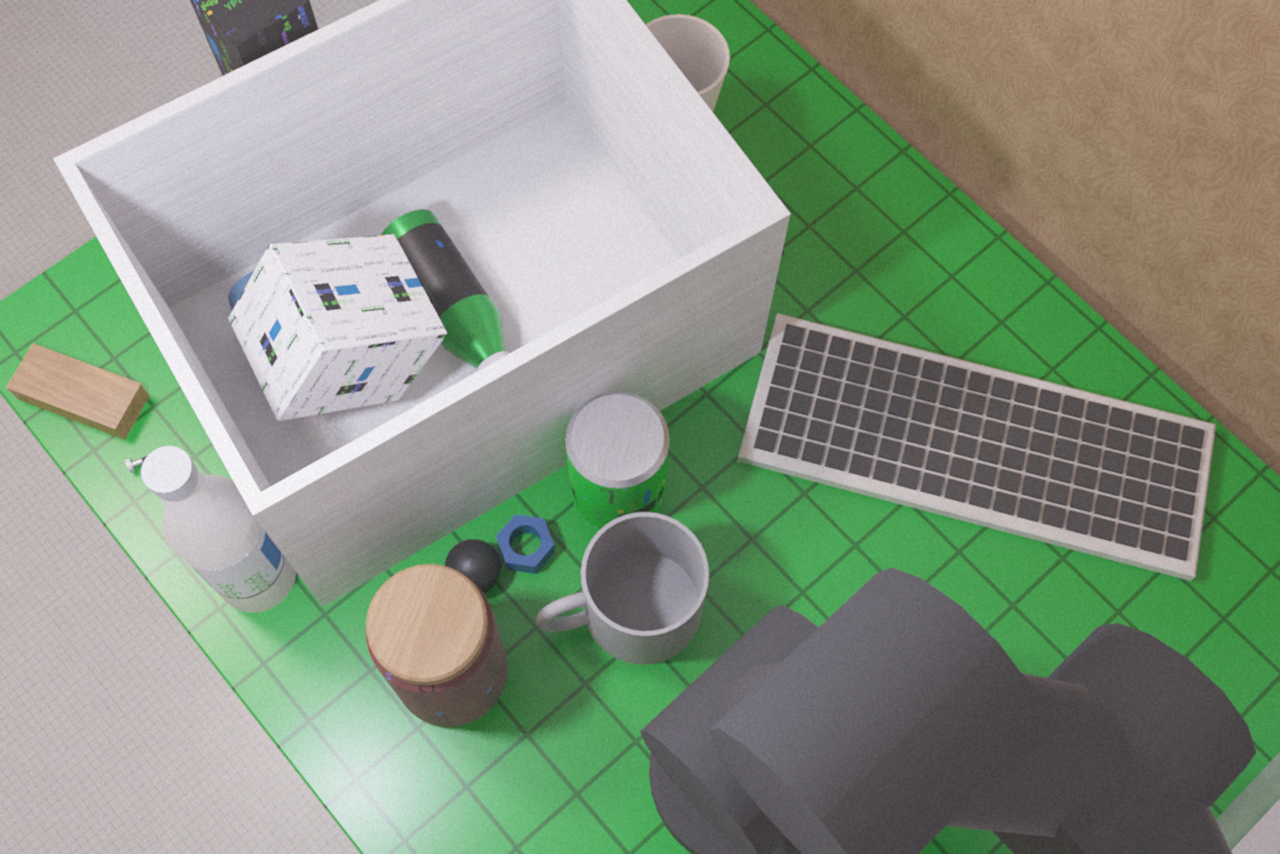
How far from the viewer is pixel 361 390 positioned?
1038 millimetres

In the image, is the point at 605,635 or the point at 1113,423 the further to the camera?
the point at 1113,423

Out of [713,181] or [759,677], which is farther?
[713,181]

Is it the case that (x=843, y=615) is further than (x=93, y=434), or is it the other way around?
(x=93, y=434)

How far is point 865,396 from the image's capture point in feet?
3.696

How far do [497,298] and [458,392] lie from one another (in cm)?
28.1

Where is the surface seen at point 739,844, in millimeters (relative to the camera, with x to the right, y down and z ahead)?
(60, 253, 859)

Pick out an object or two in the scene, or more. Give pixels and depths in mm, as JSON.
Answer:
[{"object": "box", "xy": [335, 324], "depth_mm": 973}, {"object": "mug", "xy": [637, 589], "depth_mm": 1075}]

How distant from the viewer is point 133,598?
1.823 metres

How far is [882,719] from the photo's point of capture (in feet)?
2.058

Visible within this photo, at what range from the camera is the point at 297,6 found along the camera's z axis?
1.038 m

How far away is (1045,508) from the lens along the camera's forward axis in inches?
42.92

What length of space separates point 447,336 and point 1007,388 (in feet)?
1.461

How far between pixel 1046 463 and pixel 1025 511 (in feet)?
0.146

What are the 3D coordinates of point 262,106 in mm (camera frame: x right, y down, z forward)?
(-272, -231, 1020)

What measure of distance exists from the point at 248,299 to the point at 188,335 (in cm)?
16.2

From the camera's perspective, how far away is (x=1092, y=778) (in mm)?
708

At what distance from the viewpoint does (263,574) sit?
1011 mm
